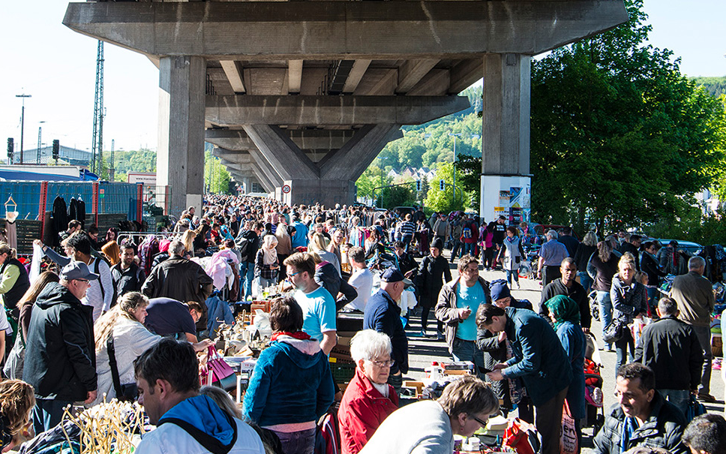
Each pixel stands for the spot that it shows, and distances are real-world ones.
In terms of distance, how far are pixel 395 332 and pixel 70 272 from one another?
2683mm

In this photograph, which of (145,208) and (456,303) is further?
(145,208)

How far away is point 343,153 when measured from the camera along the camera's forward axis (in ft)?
158

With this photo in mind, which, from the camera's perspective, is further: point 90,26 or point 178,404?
point 90,26

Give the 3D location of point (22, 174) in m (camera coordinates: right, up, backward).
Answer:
(-17.26, 2.66, -36.87)

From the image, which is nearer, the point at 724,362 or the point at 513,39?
the point at 724,362

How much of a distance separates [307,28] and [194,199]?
23.9 ft

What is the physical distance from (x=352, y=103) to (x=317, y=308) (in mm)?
38341

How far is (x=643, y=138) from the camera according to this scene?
31.0 meters

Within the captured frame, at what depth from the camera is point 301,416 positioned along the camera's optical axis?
14.4 feet

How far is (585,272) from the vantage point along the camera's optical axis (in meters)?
14.9

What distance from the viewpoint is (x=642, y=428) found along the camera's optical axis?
431 centimetres

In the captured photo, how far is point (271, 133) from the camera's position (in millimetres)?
46204

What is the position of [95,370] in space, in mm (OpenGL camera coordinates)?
(-1964, -1052, -5287)

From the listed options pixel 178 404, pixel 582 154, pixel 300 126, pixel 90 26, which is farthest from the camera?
pixel 300 126

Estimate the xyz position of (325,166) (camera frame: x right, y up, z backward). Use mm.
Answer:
(-2465, 3895, -47321)

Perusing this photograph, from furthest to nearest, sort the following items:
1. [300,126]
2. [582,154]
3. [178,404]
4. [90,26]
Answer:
[300,126]
[582,154]
[90,26]
[178,404]

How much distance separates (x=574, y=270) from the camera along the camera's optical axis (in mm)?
8362

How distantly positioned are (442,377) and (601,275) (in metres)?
5.47

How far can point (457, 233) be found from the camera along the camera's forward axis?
28650 millimetres

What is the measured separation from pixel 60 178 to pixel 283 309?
36706mm

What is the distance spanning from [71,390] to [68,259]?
5.47 metres

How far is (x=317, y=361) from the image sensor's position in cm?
448
